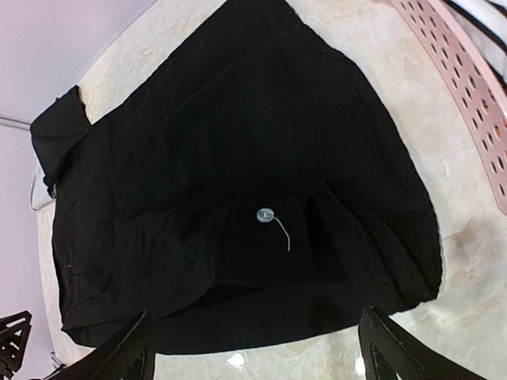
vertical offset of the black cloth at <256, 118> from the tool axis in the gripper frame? Up 1.8 inches
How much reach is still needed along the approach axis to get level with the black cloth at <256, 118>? 6.9 inches
